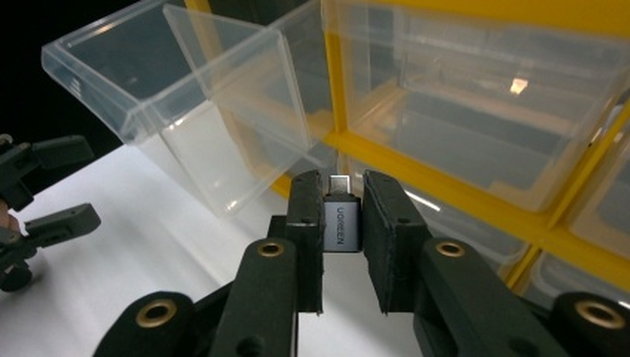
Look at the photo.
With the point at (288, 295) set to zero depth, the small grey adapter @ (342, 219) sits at 0.04 m.
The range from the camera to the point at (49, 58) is 0.17 m.
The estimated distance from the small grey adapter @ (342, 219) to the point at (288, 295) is 0.04 m.
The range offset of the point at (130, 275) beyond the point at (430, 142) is 0.13 m.
